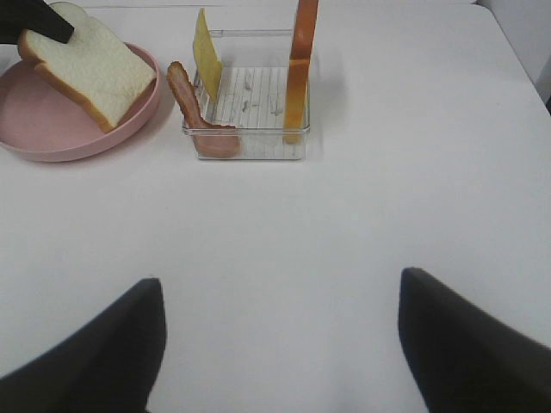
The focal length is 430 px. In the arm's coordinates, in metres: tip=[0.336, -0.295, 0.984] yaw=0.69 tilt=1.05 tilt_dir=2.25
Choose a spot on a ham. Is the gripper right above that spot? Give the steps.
Ham: at (194, 108)
Where the gripper would land: below the picture
Offset right in the picture ≈ -0.074 m
Offset up in the picture ≈ 0.293 m
Picture right, in the arm's axes = (cos(yaw), sin(yaw)) = (cos(0.69), sin(0.69)) = (0.771, 0.637)
Picture up, in the arm's axes = (-sin(yaw), cos(yaw)) = (-0.637, 0.771)
Move = offset right × picture right + offset up × picture up = -0.074 × (0.771, 0.637) + 0.293 × (-0.637, 0.771) = (-0.244, 0.179) m
Goal = tip + move = (0.336, -0.295) + (-0.244, 0.179) = (0.092, -0.116) m
Length of the move = √((-0.244)² + 0.179²) = 0.303 m
Lined up (within 0.02 m)? 0.303 ≥ 0.02, so no
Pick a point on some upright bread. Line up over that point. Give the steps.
Upright bread: at (302, 61)
Where the gripper would land: below the picture
Offset right in the picture ≈ 0.033 m
Offset up in the picture ≈ 0.301 m
Picture right, in the arm's axes = (cos(yaw), sin(yaw)) = (cos(0.69), sin(0.69)) = (0.771, 0.637)
Picture up, in the arm's axes = (-sin(yaw), cos(yaw)) = (-0.637, 0.771)
Move = offset right × picture right + offset up × picture up = 0.033 × (0.771, 0.637) + 0.301 × (-0.637, 0.771) = (-0.166, 0.253) m
Goal = tip + move = (0.336, -0.295) + (-0.166, 0.253) = (0.170, -0.042) m
Length of the move = √((-0.166)² + 0.253²) = 0.303 m
Already lined up (within 0.02 m)? 0.303 ≥ 0.02, so no
